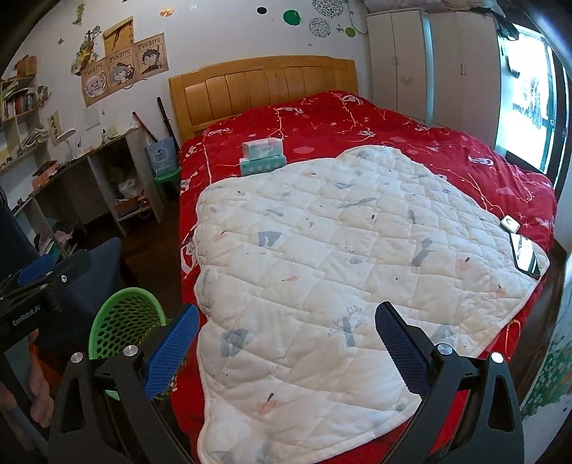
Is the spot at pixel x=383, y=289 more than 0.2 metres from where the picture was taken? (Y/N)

Y

